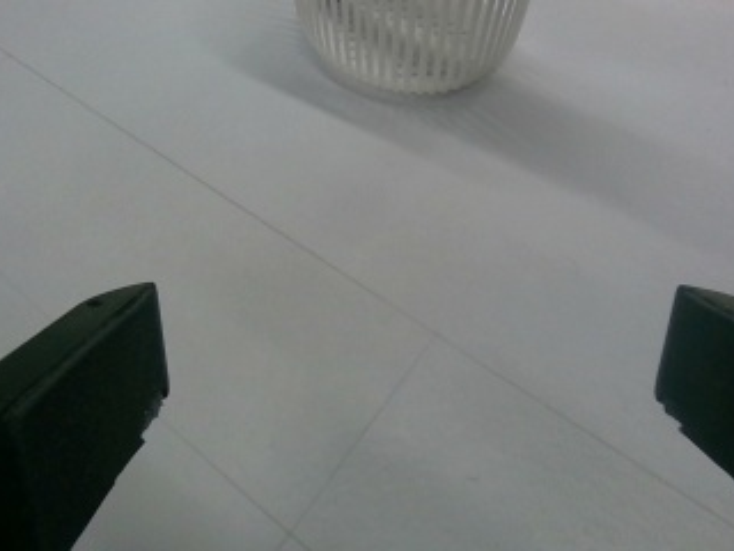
(1) Give the range difference of point (361, 161) relative to point (496, 524).
(A) 2.1 inches
(B) 3.0 inches
Solution: B
(2) Is point (347, 86) nearer to the point the photo was taken from than point (60, 474)?
(A) No
(B) Yes
Solution: A
(3) Point (248, 212) is it farther from camera than point (400, 338)?
(A) No
(B) Yes
Solution: B
(4) Depth estimate for point (69, 462), please.
(A) 2.5 inches
(B) 1.5 inches
Solution: A
